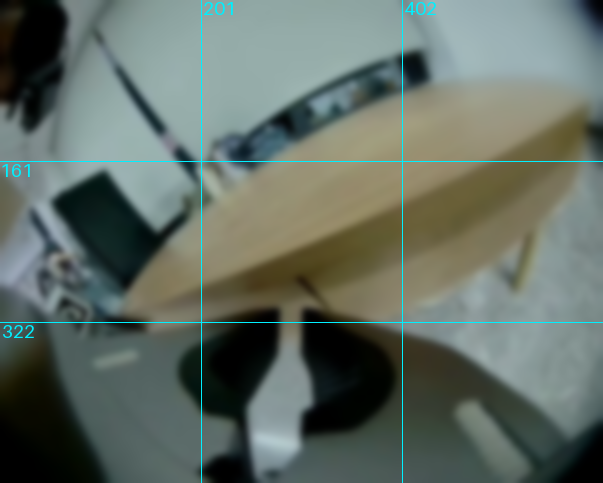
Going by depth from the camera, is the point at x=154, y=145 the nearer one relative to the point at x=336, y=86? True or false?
false
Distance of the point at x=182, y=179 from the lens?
954 mm
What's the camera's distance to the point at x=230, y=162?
655 mm
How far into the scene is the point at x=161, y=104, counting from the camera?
616 mm
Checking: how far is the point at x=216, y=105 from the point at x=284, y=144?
523 mm
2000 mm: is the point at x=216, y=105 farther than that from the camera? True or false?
false
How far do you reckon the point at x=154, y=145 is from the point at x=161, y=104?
291 mm
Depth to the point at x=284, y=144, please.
725 mm
